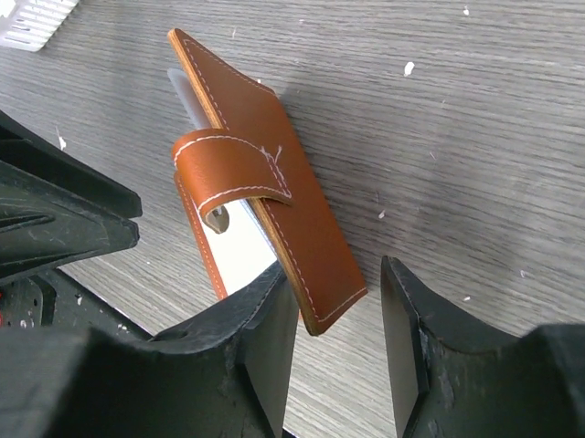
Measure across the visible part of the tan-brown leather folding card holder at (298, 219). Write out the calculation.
True size ≈ 11.9 cm
Opposite edges: (170, 31), (312, 334)
Size in pixels = √((312 − 170)² + (334 − 31)²) = 335 px
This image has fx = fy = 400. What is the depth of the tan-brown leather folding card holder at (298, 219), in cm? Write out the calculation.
Distance from the camera = focal length × true size ÷ size in pixels = 400 × 11.9 ÷ 335 = 14.2 cm
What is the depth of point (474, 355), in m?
0.043
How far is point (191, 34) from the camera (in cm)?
22.2
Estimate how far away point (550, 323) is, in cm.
14.3
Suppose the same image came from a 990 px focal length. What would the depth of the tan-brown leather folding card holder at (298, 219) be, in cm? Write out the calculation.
Distance from the camera = focal length × true size ÷ size in pixels = 990 × 11.9 ÷ 335 = 35.2 cm
